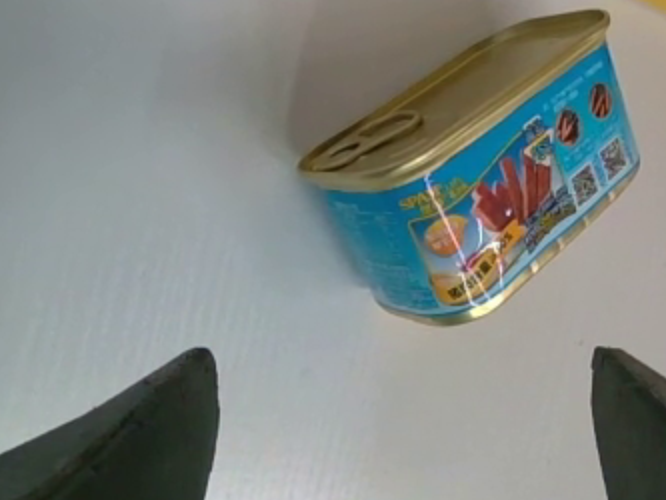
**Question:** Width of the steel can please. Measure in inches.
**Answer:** About 4 inches.

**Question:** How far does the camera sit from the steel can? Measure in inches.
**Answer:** About 8 inches.

